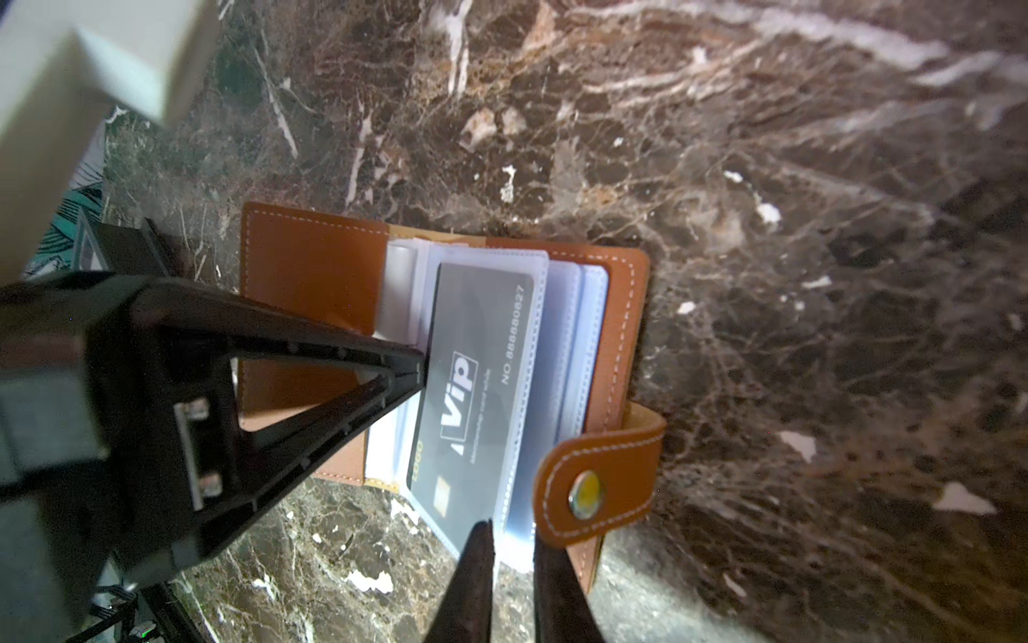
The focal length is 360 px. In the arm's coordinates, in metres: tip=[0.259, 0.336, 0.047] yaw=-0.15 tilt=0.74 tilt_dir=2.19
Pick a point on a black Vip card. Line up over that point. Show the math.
Black Vip card: at (469, 416)
Spot straight below the gripper: (523, 525)
Gap right in the picture ≈ -0.021 m
Gap up in the picture ≈ 0.026 m
Picture right, in the arm's axes = (cos(yaw), sin(yaw)) = (cos(-0.15), sin(-0.15)) = (0.989, -0.149)
Picture up, in the arm's axes = (-sin(yaw), cos(yaw)) = (0.149, 0.989)
Move = gap right × picture right + gap up × picture up = -0.021 × (0.989, -0.149) + 0.026 × (0.149, 0.989) = (-0.017, 0.029) m
New position = tip + move = (0.259, 0.336) + (-0.017, 0.029) = (0.242, 0.365) m
Distance to move = √((-0.017)² + 0.029²) = 0.034 m
Lined up already (within 0.02 m)? 0.034 ≥ 0.02, so no
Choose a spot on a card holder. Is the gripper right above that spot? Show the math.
Card holder: at (312, 260)
Spot straight below the gripper: (523, 525)
Gap right in the picture ≈ -0.087 m
Gap up in the picture ≈ 0.078 m
Picture right, in the arm's axes = (cos(yaw), sin(yaw)) = (cos(-0.15), sin(-0.15)) = (0.989, -0.149)
Picture up, in the arm's axes = (-sin(yaw), cos(yaw)) = (0.149, 0.989)
Move = gap right × picture right + gap up × picture up = -0.087 × (0.989, -0.149) + 0.078 × (0.149, 0.989) = (-0.074, 0.090) m
New position = tip + move = (0.259, 0.336) + (-0.074, 0.090) = (0.185, 0.426) m
Distance to move = √((-0.074)² + 0.090²) = 0.117 m
Lined up (within 0.02 m)? 0.117 ≥ 0.02, so no
